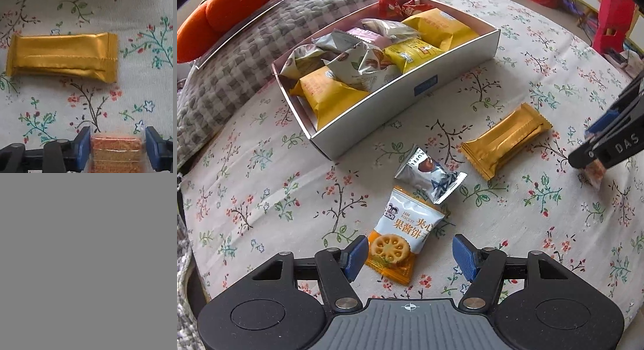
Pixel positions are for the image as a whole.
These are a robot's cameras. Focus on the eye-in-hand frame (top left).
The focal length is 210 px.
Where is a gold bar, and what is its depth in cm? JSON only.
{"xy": [63, 58], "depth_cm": 16.9}
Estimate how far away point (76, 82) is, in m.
0.18
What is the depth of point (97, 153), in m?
0.13
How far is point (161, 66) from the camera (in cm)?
17.7
